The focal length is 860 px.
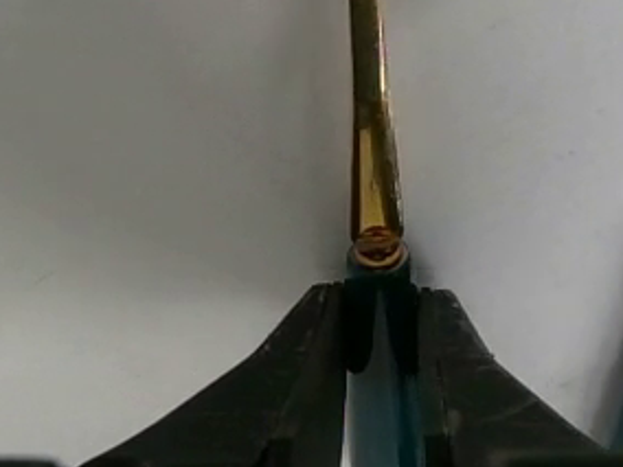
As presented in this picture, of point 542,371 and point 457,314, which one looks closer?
point 457,314

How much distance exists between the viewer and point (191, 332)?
6.65 inches

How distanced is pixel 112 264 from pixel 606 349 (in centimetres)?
9.4

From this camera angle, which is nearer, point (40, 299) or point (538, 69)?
point (538, 69)

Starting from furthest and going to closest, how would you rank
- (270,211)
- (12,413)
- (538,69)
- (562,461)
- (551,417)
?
1. (12,413)
2. (270,211)
3. (538,69)
4. (551,417)
5. (562,461)

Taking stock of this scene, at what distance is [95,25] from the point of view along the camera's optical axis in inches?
4.62

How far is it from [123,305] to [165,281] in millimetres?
11

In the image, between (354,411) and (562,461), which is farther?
(354,411)

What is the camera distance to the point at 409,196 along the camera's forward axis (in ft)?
0.45

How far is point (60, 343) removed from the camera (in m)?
0.17

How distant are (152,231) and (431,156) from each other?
49 millimetres

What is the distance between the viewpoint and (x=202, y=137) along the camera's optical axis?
5.14 inches

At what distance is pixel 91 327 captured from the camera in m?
0.17

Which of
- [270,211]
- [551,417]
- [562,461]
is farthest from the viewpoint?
[270,211]

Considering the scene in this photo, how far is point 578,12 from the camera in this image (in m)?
0.11

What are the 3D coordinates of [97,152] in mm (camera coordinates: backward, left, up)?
(-135, 32, 12)

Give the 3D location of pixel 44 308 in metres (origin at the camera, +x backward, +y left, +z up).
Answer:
(-0.166, 0.049, -0.014)

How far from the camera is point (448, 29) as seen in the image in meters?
0.11

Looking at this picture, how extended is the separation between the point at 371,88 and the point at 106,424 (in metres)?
0.12

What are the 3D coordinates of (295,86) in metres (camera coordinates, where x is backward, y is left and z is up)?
(-0.122, 0.002, 0.021)

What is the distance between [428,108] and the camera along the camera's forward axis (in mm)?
122

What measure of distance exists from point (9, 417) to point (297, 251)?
8.9 cm

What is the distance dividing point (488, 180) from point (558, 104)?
0.02m
